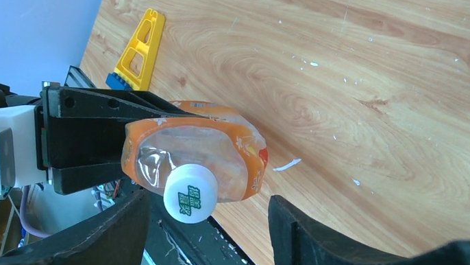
Considering only width, is the white cap at (191, 189) narrow enough to pass between fingers opened to 0.01 metres? Yes or no? -> No
Going from the bottle at (215, 161) to the white cap at (191, 189), what are the camera-frame left/right, up/down and forward/back distances? Give it in meters. -> 0.012 metres to the left; 0.014 metres down; 0.035 metres back
